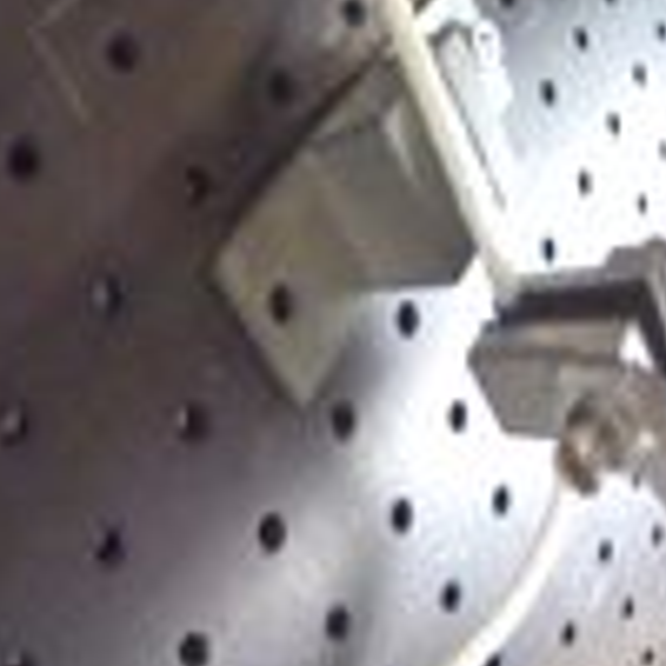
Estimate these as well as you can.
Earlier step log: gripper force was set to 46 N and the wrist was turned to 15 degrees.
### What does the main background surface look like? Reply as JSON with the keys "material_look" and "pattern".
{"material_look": "grey metal", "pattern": "regular grid of round holes"}

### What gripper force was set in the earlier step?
The gripper force was set to 46 N.

### Is the spot at pixel column 163, row 36 more distant from the camera than 10 cm? Write 1 for yes and 0 for no.
1

### Judge whether the spot at pixel column 389, row 96 lies more than 7 cm away from the camera. Write 1 for yes and 0 for no.
1

### Let me know the depth of the spot at column 336, row 216. (in centimetres)
Approx. 14.6 cm.

### How far back is the spot at pixel column 469, row 316 relative to the spot at pixel column 169, row 642, as seen by the camera? (in centimetres)
Approx. 4.5 cm.

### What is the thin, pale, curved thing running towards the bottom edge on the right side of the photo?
It looks like a pale cable or thin tube.

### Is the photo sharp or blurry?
The photo is blurry, with soft edges and little fine detail.

